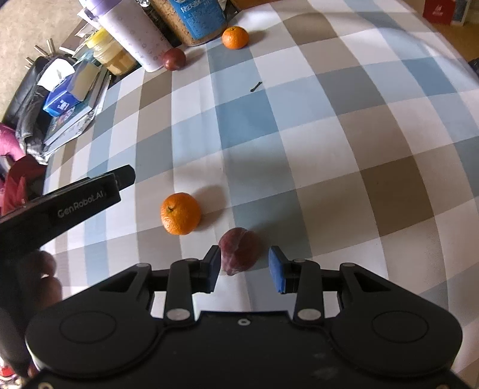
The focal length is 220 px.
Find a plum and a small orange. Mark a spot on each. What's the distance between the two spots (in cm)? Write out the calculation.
Plum: pixel (240, 245), depth: about 17.4 cm
Small orange: pixel (235, 37), depth: about 25.2 cm
Offset in the image plane: about 25.9 cm
Depth offset = 25.2 - 17.4 = 7.8 cm
Straight-line distance = sqrt(offset in the image plane^2 + depth offset^2) = sqrt(25.9^2 + 7.8^2) = 27.0 cm
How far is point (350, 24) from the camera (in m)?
0.223
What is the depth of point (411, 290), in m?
0.146
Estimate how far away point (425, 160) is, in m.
0.167
